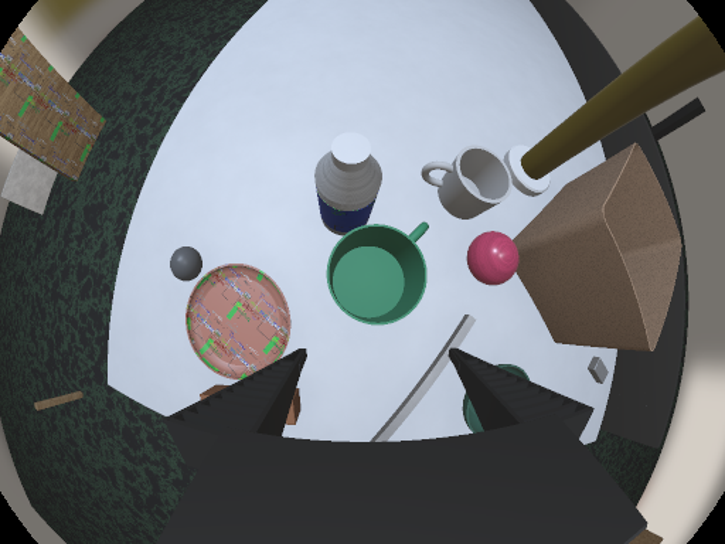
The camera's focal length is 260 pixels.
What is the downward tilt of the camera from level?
80 deg

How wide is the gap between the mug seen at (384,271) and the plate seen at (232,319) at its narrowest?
52mm

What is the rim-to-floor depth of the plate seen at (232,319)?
11mm

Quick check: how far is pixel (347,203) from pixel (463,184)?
138mm

